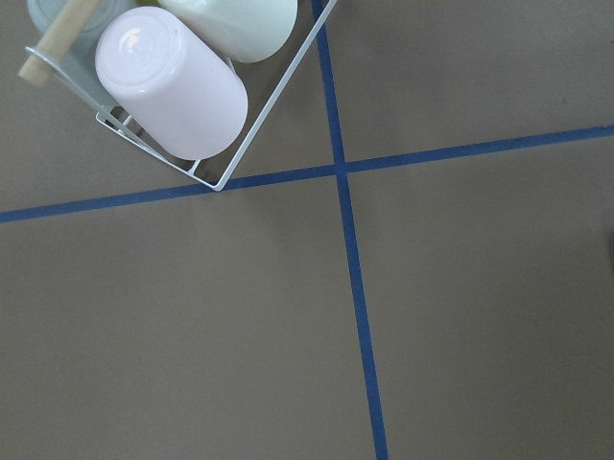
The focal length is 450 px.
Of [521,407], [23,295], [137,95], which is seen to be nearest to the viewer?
[137,95]

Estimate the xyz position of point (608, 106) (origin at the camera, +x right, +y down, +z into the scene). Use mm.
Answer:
(264, -111, 390)

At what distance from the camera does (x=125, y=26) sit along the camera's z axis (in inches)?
9.84

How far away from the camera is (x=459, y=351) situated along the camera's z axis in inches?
14.58

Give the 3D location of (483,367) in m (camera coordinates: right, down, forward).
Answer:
(0.144, 0.111, 0.367)

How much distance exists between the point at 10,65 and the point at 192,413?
1.229 ft

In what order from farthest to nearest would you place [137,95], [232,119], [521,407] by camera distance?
[521,407] > [232,119] > [137,95]

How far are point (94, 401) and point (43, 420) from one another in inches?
1.89

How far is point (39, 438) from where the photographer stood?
38.2cm

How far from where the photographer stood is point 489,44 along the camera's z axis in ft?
1.33

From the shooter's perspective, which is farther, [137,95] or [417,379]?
[417,379]

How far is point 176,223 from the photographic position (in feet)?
1.31

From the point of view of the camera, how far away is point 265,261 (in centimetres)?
39.1

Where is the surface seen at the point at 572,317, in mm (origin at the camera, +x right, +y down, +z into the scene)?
(219, 70, 368)

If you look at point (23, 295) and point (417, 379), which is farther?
point (23, 295)

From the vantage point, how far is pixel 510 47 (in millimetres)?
403

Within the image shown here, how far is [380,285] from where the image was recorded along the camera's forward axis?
0.38 meters

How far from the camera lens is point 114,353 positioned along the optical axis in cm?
38.8

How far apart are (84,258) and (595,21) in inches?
20.01

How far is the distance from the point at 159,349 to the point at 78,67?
234 millimetres

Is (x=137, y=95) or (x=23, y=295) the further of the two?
(x=23, y=295)

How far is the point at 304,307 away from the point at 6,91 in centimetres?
35.5

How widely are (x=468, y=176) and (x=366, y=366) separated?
186mm
